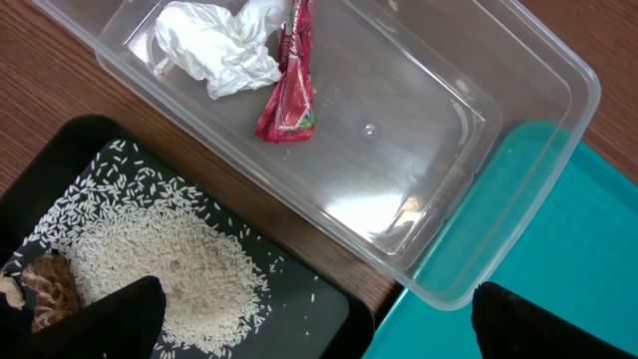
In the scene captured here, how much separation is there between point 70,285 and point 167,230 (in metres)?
0.08

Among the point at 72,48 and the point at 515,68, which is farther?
the point at 72,48

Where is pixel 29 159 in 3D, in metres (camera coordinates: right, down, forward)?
(-0.233, -0.017, 0.256)

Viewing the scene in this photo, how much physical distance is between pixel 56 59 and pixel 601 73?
1.688 feet

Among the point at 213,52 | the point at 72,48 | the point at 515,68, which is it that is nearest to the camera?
the point at 213,52

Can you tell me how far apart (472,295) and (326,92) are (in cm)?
19.6

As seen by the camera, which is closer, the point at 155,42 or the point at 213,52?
the point at 213,52

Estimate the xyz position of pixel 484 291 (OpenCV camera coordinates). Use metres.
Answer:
(0.046, 0.031, 0.090)

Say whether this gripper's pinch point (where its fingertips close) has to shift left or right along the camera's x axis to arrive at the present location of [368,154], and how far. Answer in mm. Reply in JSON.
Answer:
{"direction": "right", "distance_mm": 44}

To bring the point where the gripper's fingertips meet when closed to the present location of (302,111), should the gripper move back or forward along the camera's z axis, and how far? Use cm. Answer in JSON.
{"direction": "forward", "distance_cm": 15.9}

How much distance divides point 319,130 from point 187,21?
129 mm

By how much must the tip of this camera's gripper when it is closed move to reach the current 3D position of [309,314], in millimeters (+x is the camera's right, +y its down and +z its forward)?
(-8, 81, 181)

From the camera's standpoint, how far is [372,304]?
0.940 ft

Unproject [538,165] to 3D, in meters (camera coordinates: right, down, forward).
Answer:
(0.149, -0.011, 0.220)

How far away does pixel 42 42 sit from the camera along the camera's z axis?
263mm

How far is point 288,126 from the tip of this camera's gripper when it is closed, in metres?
0.18

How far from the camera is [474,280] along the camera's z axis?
0.20 m

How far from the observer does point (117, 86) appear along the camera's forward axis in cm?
26.8

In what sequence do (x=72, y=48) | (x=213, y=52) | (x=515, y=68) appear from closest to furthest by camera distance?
(x=213, y=52)
(x=515, y=68)
(x=72, y=48)

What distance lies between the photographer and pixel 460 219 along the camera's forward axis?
0.972ft

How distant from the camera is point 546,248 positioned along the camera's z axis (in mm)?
310

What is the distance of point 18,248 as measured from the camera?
9.74 inches

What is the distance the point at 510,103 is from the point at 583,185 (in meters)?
0.12

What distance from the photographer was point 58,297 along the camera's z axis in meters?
0.23

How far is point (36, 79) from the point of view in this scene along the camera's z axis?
0.854 ft

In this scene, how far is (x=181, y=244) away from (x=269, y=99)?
14.2 centimetres

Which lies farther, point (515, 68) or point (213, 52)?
point (515, 68)
